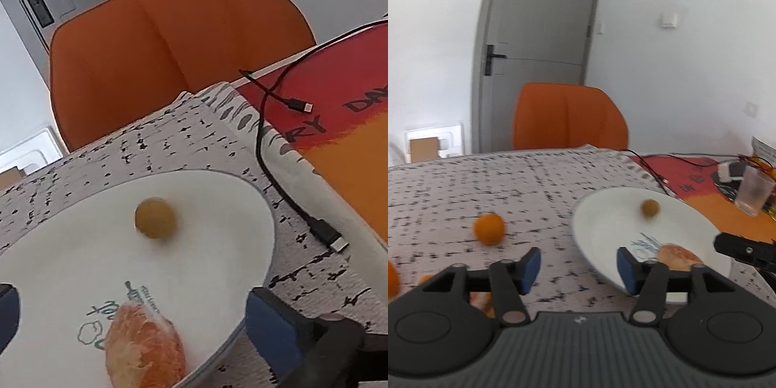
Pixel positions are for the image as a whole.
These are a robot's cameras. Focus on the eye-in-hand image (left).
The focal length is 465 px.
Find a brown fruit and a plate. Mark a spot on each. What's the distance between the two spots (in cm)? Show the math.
Brown fruit: pixel (154, 217), depth ≈ 28.5 cm
Plate: pixel (55, 269), depth ≈ 30.6 cm
Offset in the image plane ≈ 7.5 cm
Depth offset = 30.6 − 28.5 = 2.1 cm
Distance = √(offset in the image plane² + depth offset²) = √(7.5² + 2.1²) = 7.8 cm
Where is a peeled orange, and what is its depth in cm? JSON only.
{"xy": [145, 353], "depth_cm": 18.6}
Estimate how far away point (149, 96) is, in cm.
79.8
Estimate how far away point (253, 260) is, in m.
0.205
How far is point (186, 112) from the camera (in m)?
0.497
